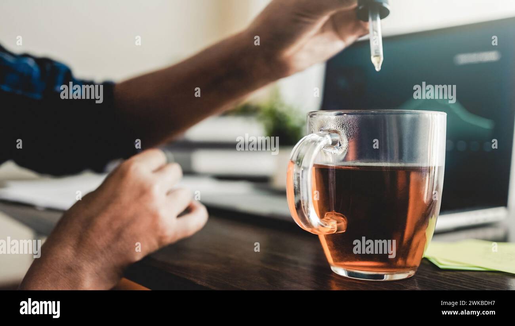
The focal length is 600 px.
How far is the glass mug at (x=370, y=187) from the green sticky note at (x=453, y=265)?
(A) 9.4 cm
(B) 19.4 cm
=> (A)
I need the width of the glass mug.
(A) 16.8 cm
(B) 10.5 cm
=> (B)
What's the z-distance of the green sticky note at (x=453, y=265) from the camera?
(A) 81.4 cm
(B) 43.9 cm
=> (B)
